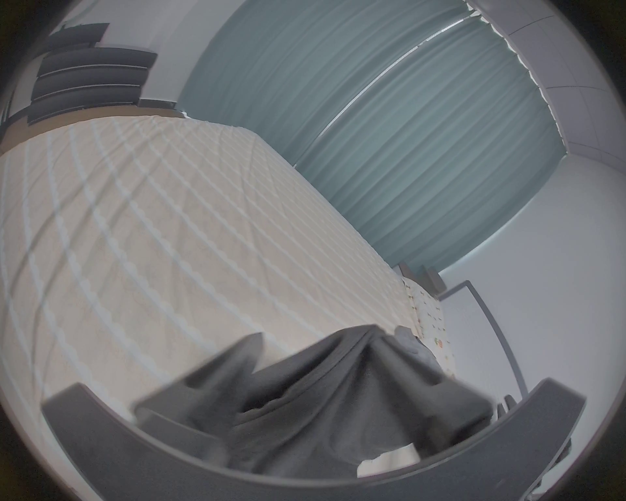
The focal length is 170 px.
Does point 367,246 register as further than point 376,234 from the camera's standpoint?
No

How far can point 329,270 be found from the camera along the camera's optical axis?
0.586 meters

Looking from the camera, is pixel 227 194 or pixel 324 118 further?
pixel 324 118

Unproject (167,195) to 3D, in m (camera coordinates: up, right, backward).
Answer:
(0.120, -0.321, -0.293)

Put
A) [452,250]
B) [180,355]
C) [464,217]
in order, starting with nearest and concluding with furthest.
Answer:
[180,355] → [464,217] → [452,250]

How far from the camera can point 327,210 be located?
98.4 cm

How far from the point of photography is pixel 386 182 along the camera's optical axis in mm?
1247

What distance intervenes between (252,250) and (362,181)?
119.4cm

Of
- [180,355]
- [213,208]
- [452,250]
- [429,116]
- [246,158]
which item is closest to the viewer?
[180,355]

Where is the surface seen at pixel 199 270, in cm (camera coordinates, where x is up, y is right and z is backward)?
(-3.7, -20.3, -26.9)

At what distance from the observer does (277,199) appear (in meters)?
0.637

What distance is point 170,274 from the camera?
22.7 cm

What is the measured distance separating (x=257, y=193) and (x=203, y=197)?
0.694ft

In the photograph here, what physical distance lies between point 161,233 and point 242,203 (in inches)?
10.08

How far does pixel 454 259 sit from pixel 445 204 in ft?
1.975

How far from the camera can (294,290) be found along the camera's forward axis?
0.410m

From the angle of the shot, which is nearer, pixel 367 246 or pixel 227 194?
pixel 227 194

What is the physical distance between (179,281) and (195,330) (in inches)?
3.35

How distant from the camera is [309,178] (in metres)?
1.390

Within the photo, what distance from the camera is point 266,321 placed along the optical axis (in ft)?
1.008

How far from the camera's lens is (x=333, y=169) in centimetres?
130.5

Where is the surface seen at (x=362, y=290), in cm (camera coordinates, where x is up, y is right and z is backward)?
(-16.3, 20.2, -66.3)

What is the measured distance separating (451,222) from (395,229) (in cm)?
53.4
